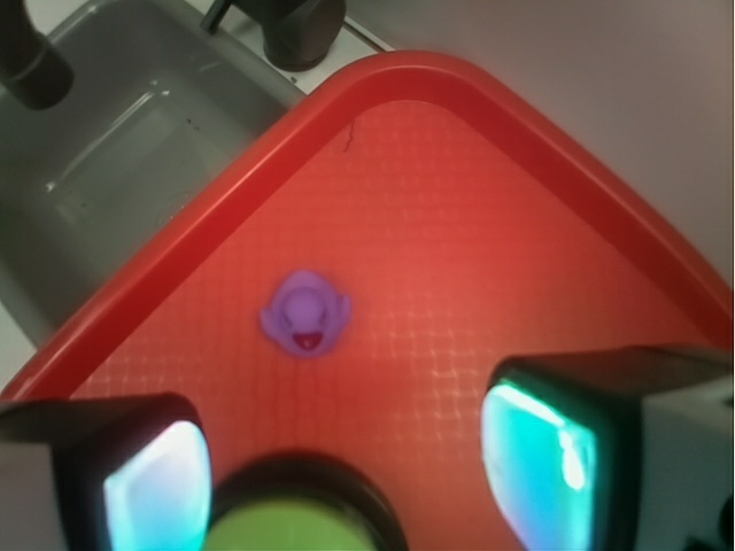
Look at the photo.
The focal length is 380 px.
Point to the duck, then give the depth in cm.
(x=306, y=316), 14 cm
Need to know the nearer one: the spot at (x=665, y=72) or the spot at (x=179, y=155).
The spot at (x=665, y=72).
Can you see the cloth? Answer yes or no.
No.
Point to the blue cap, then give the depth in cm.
Not found.
